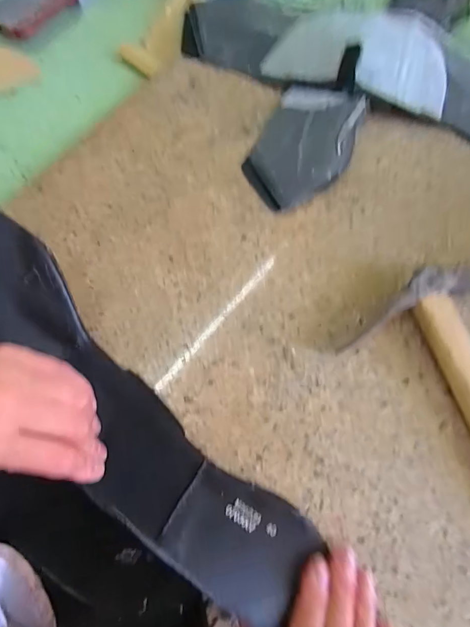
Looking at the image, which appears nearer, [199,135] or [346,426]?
[346,426]

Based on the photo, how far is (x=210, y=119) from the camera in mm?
352

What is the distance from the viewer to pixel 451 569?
0.233m

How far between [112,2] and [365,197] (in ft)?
1.133

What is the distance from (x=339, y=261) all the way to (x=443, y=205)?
0.329 feet

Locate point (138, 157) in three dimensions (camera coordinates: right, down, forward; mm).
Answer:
(-86, -131, 334)

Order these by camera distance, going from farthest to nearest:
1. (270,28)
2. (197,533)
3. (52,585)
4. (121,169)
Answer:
1. (270,28)
2. (121,169)
3. (52,585)
4. (197,533)

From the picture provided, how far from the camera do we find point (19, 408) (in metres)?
0.188

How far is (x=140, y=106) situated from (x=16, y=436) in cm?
30.8

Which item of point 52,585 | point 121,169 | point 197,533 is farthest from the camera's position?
point 121,169

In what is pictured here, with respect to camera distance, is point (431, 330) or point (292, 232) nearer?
point (431, 330)

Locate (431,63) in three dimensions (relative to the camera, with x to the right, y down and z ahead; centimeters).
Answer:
(15.4, -19.6, 34.2)

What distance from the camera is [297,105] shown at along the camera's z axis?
13.69 inches

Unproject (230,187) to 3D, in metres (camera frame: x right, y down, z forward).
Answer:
(-0.007, -0.102, 0.329)

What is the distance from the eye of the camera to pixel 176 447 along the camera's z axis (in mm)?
249

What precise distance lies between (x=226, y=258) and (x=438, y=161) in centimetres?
19.7

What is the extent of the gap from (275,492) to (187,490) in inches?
2.30

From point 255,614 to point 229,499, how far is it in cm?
6.7

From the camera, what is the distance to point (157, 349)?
0.277 metres

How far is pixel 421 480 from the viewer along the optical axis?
0.826ft

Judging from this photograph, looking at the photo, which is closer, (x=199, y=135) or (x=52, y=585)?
(x=52, y=585)

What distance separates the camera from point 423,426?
10.39 inches

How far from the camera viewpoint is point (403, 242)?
31.7 cm
